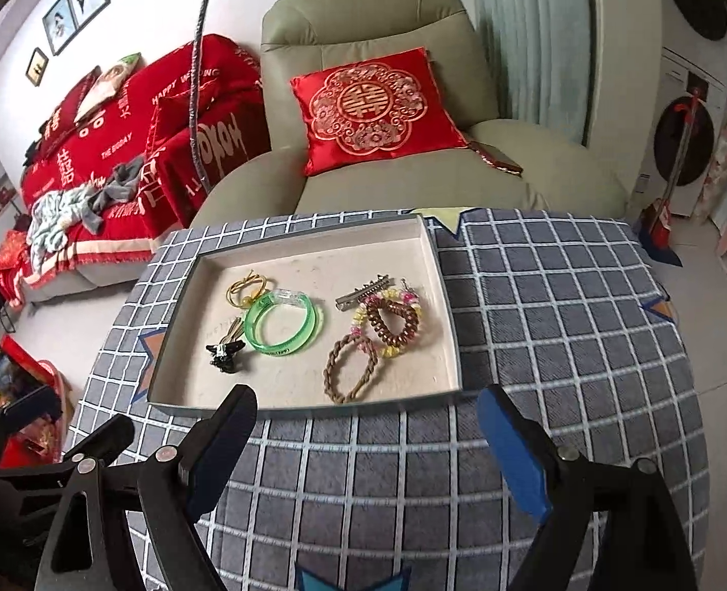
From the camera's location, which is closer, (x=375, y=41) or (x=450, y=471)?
(x=450, y=471)

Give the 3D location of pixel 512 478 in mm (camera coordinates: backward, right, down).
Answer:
(-79, 47, 57)

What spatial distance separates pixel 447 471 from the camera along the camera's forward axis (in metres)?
0.201

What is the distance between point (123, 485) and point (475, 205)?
0.577m

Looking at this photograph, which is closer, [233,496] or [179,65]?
[233,496]

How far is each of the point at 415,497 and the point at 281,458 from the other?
11.2 centimetres

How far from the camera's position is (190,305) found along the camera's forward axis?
342 mm

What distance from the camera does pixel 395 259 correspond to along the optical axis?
1.139 ft

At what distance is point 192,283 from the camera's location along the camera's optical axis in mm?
354

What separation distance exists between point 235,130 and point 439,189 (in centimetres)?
87.8

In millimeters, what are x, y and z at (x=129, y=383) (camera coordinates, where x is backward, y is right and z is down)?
(-302, -295, 107)

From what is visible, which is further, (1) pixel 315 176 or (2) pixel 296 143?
(2) pixel 296 143

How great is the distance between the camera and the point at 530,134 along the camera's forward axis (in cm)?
64.8

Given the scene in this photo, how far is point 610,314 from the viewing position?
0.252 m

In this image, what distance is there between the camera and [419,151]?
0.698 meters

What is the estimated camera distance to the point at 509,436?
0.087 metres

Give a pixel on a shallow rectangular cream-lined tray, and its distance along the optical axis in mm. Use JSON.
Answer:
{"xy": [292, 252], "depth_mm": 377}

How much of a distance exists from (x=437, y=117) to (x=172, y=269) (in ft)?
2.292
